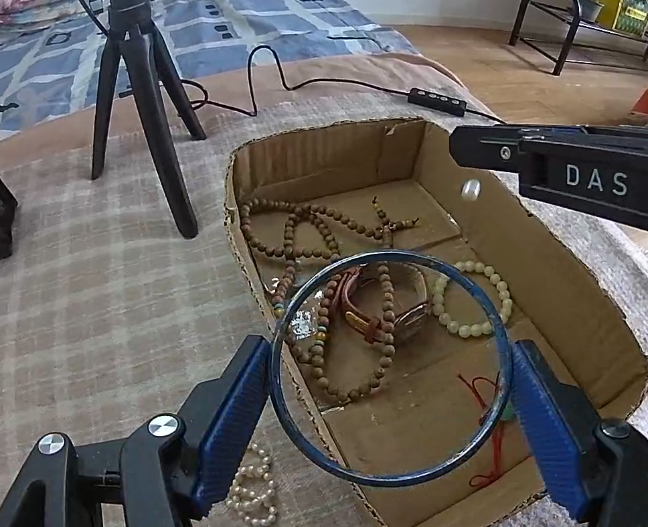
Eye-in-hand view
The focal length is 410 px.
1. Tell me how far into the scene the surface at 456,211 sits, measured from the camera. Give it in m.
around 0.306 m
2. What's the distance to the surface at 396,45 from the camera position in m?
around 0.615 m
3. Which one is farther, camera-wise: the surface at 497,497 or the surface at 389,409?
the surface at 389,409
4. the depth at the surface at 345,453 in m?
around 0.201 m
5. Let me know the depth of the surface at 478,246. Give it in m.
around 0.291 m
